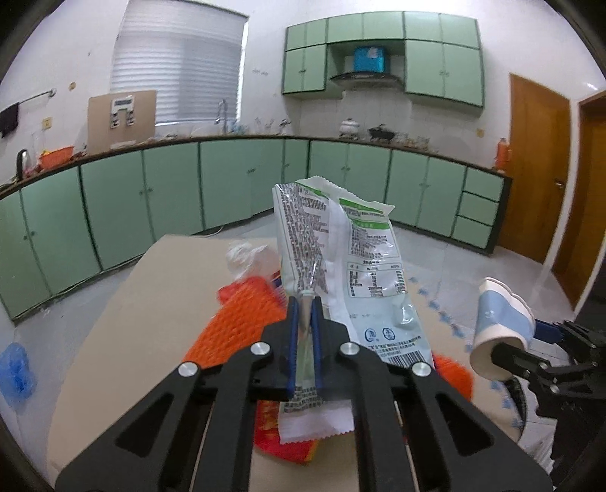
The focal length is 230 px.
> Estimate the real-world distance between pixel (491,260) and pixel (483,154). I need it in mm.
Roughly 1152 mm.
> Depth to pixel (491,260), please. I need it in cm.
Roughly 164.2 cm.
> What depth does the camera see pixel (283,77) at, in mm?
Roughly 2394 mm.
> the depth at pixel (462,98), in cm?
Roughly 142.4 cm.
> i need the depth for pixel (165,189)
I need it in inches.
Roughly 52.6 in.
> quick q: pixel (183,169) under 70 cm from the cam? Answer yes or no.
No.
